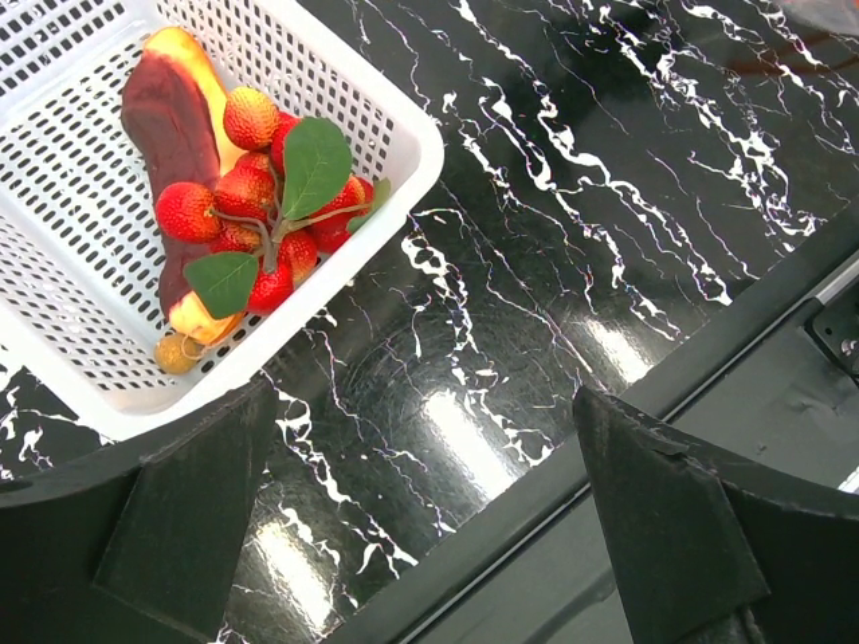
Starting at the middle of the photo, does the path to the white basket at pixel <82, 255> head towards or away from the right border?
away from

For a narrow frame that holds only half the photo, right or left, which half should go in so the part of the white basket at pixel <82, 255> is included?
left

